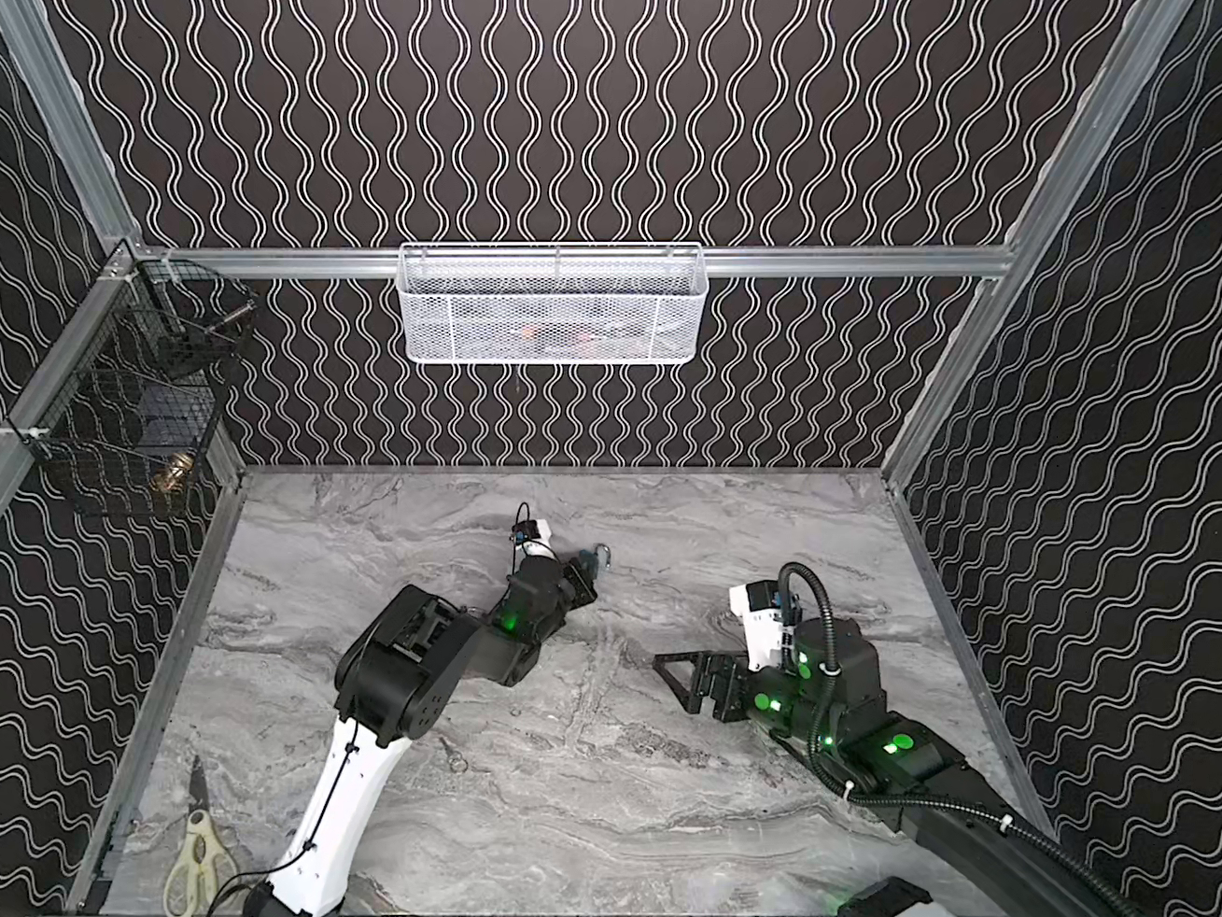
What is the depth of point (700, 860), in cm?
82.7
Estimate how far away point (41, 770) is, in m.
0.785
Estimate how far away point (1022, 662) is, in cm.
94.0
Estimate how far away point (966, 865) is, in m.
0.526
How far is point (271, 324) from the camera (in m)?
1.049
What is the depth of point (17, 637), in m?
0.749
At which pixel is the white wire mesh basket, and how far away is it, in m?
(500, 308), 0.616 m
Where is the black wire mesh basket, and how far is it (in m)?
(128, 426), 0.956 m
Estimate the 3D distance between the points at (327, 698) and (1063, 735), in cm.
94.9
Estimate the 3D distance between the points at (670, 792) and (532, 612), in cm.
28.8
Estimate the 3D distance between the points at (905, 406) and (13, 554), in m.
1.275
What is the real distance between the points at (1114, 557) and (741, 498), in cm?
51.2
